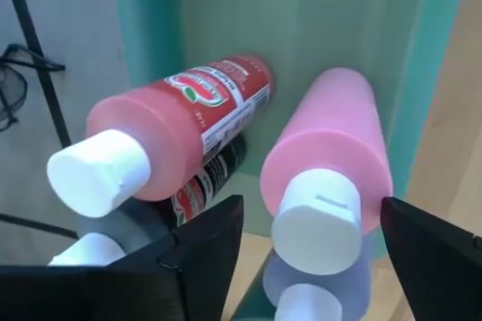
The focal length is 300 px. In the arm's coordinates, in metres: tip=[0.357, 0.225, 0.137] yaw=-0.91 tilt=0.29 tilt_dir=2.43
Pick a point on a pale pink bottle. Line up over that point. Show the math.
Pale pink bottle: pixel (328, 172)
Spot straight below the gripper: (311, 208)
Gap right in the image ≈ 0.005 m
Gap up in the image ≈ 0.014 m
Image right, in the arm's axes = (cos(yaw), sin(yaw)) = (cos(-0.91), sin(-0.91)) = (0.614, -0.790)
Image up, in the arm's axes = (-sin(yaw), cos(yaw)) = (0.790, 0.614)
Move = gap right · image right + gap up · image up = 0.005 · (0.614, -0.790) + 0.014 · (0.790, 0.614) = (0.014, 0.005) m
Target = tip + move = (0.357, 0.225) + (0.014, 0.005) = (0.371, 0.230) m
Distance to move = √(0.014² + 0.005²) = 0.015 m
Already lined up (within 0.02 m)? 0.015 < 0.02, so yes
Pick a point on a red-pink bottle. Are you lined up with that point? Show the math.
Red-pink bottle: pixel (174, 107)
Spot straight below the gripper: (311, 208)
Gap right in the image ≈ -0.063 m
Gap up in the image ≈ 0.030 m
Image right, in the arm's axes = (cos(yaw), sin(yaw)) = (cos(-0.91), sin(-0.91)) = (0.614, -0.790)
Image up, in the arm's axes = (-sin(yaw), cos(yaw)) = (0.790, 0.614)
Move = gap right · image right + gap up · image up = -0.063 · (0.614, -0.790) + 0.030 · (0.790, 0.614) = (-0.015, 0.068) m
Target = tip + move = (0.357, 0.225) + (-0.015, 0.068) = (0.342, 0.293) m
Distance to move = √((-0.015)² + 0.068²) = 0.070 m
Lined up (within 0.02 m)? 0.070 ≥ 0.02, so no
